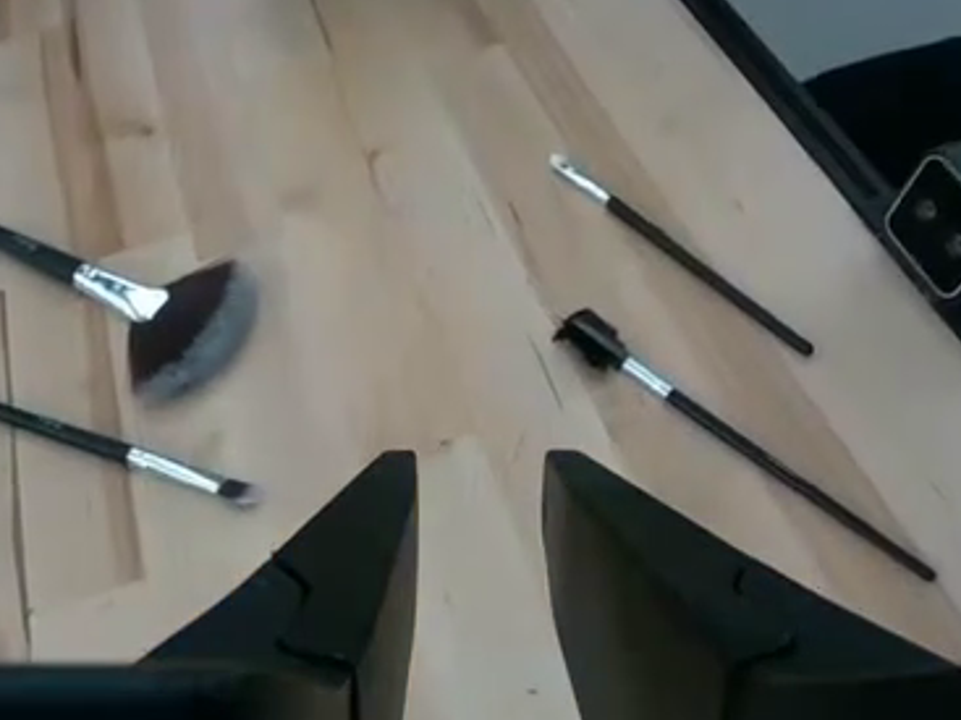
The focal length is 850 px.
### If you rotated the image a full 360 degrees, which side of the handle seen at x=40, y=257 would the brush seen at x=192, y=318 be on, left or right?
Right.

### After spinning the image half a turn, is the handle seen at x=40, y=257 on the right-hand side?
Yes.

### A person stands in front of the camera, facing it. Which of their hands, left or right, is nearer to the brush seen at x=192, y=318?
Right.

